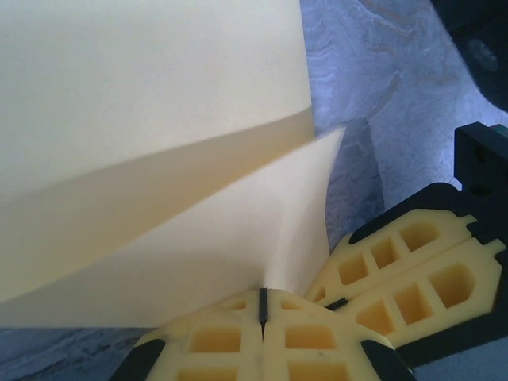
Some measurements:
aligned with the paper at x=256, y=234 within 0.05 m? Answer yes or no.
Yes.
